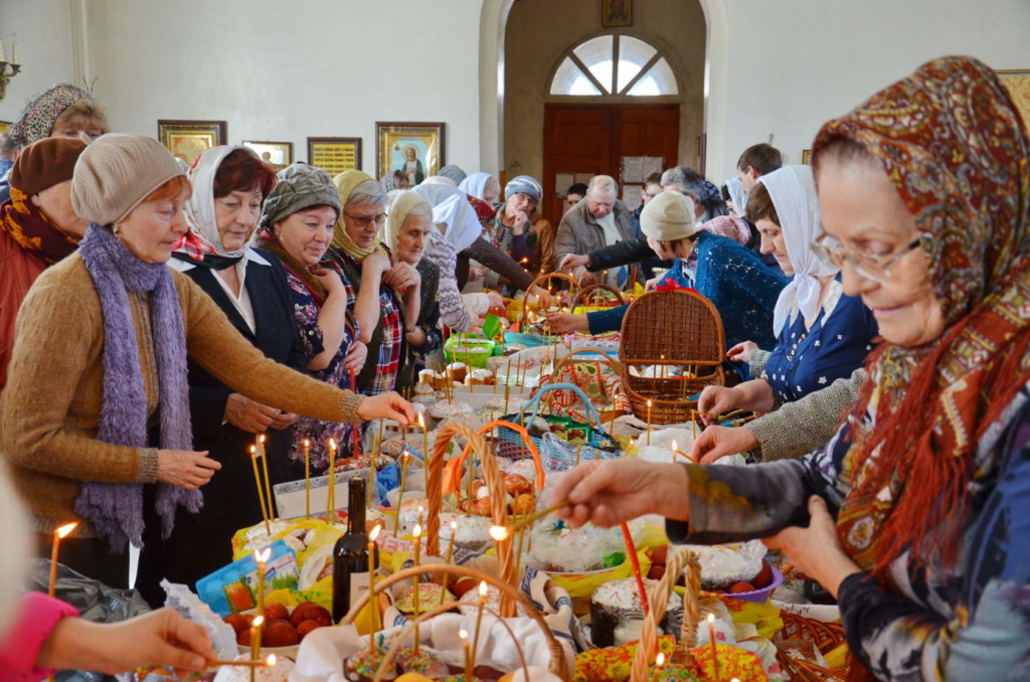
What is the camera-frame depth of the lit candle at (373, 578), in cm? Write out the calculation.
Edge pixels: (375, 525), (374, 644)
True size across the view ≈ 17.0 cm
Size in pixels = √((375 - 374)² + (644 - 525)²) = 119 px
Focal length ≈ 890 px
Depth = focal length × true size / size in pixels = 890 × 17.0 / 119 = 127.1 cm
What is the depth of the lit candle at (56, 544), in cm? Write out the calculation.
Edge pixels: (74, 522), (49, 595)
True size across the view ≈ 9.7 cm
Size in pixels = √((74 - 49)² + (595 - 522)²) = 77 px
Depth = focal length × true size / size in pixels = 890 × 9.7 / 77 = 112.1 cm
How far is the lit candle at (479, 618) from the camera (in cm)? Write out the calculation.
Edge pixels: (482, 581), (472, 666)
True size across the view ≈ 11.5 cm
Size in pixels = √((482 - 472)² + (666 - 581)²) = 86 px
Depth = focal length × true size / size in pixels = 890 × 11.5 / 86 = 119.0 cm
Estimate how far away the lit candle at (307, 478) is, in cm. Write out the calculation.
Edge pixels: (306, 438), (307, 517)
True size across the view ≈ 17.1 cm
Size in pixels = √((307 - 306)² + (517 - 438)²) = 79 px
Depth = focal length × true size / size in pixels = 890 × 17.1 / 79 = 192.6 cm
